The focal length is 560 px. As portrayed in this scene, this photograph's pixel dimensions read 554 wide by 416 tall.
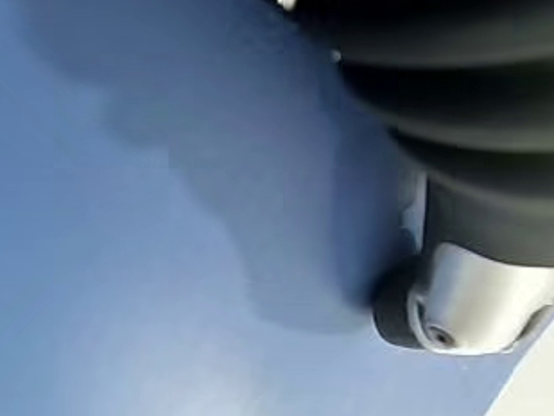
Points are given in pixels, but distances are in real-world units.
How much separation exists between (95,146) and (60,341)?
0.034 meters

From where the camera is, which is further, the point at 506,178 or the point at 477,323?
the point at 477,323

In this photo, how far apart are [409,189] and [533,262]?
33 millimetres

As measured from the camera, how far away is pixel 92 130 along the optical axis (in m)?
0.070

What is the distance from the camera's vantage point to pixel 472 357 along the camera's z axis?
17.1 centimetres

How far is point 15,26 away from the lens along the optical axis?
0.060m

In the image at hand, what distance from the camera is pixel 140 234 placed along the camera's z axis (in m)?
0.083

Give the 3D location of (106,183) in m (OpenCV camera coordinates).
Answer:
(-0.024, -0.004, 0.075)

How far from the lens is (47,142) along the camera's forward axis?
68 millimetres

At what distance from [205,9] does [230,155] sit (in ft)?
0.068

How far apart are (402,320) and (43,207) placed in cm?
7.6

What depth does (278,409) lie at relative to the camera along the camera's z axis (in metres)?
0.127

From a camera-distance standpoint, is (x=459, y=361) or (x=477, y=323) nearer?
(x=477, y=323)

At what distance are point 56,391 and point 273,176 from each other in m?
0.051

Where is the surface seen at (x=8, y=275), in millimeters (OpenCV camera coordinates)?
(-37, 9, 72)

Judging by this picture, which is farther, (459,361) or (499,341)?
(459,361)

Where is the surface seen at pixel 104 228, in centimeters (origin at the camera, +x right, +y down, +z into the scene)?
(-2.5, 0.3, 7.9)

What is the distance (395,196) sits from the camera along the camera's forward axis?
0.117 m

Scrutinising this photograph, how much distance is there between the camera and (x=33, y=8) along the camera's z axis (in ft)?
0.198

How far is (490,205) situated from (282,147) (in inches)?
1.21

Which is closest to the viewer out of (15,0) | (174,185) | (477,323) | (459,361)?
(15,0)

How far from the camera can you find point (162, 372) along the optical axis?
10.0cm

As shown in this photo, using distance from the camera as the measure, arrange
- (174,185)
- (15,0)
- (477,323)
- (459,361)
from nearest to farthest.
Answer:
1. (15,0)
2. (174,185)
3. (477,323)
4. (459,361)
